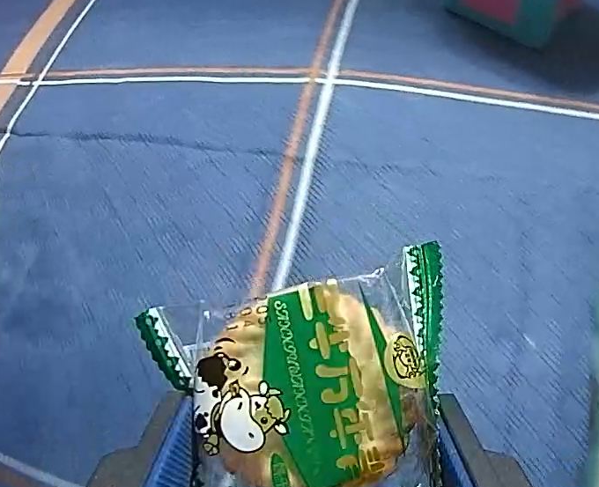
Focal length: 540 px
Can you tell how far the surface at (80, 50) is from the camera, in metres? Close to 0.336 metres.
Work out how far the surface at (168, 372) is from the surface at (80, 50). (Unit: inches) Estimated: 11.6 inches.
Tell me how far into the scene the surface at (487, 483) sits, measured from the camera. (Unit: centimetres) It's 8.4 centimetres away.
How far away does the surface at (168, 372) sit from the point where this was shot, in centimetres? 12.2 centimetres, roughly.
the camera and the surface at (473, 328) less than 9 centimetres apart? no
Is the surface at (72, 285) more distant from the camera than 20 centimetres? yes
